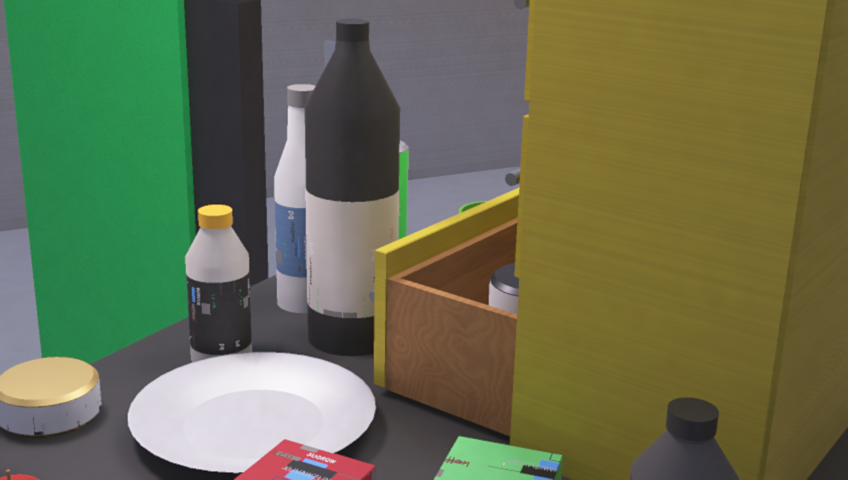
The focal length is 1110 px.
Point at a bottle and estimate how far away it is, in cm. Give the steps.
Position in the image: (349, 191)
Edge pixels: (352, 19), (352, 355)
Apparent size = 355 - 19 = 336 px
Actual size ≈ 31.5 cm
Depth = focal length * actual size / apparent size = 1110 * 31.5 / 336 = 104.1 cm
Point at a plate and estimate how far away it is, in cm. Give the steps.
Position in the image: (249, 409)
Edge pixels: (133, 434), (366, 385)
Apparent size = sqrt((366 - 133)^2 + (434 - 385)^2) = 238 px
Actual size ≈ 20.1 cm
Depth = focal length * actual size / apparent size = 1110 * 20.1 / 238 = 93.7 cm
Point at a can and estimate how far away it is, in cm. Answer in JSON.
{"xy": [48, 397], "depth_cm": 90.2}
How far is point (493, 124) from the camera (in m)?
4.896
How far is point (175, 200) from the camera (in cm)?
221.4
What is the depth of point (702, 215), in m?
0.744
